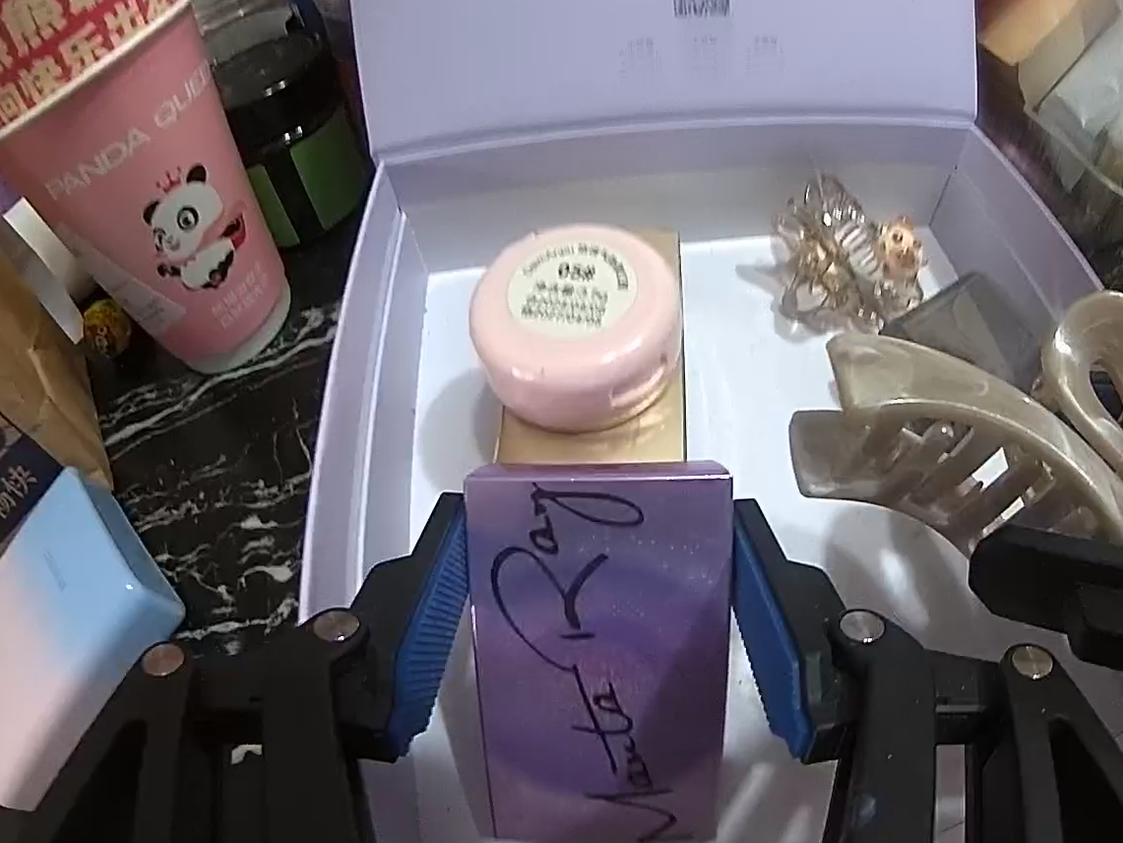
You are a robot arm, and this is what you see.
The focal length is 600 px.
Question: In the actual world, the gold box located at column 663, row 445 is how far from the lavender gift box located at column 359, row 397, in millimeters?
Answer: 77 millimeters.

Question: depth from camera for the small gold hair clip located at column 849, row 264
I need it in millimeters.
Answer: 184 millimeters.

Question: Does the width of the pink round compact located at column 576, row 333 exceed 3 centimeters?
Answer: Yep.

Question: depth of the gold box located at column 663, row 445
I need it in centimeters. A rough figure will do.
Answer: 14 centimeters.

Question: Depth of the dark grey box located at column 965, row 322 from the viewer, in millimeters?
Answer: 159 millimeters.

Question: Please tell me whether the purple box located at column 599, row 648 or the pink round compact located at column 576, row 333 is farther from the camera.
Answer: The pink round compact.

